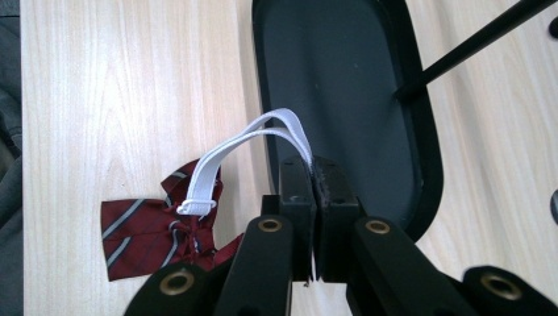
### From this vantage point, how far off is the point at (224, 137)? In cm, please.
26.3

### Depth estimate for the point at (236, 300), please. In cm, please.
4.9

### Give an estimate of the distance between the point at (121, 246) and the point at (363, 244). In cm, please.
22.5

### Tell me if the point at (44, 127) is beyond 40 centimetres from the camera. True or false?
False.

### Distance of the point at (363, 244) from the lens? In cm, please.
6.4

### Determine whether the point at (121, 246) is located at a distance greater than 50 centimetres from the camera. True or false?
False.

